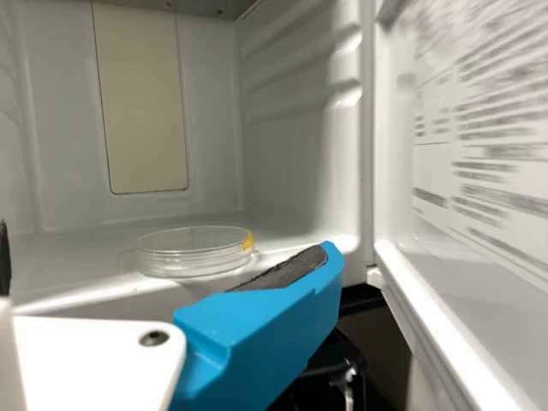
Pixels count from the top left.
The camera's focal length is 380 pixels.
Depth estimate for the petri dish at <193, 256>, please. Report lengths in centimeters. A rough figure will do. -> 27 cm.
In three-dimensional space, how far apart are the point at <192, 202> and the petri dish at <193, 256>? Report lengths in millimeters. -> 274 mm.
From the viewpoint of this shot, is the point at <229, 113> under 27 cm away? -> No.
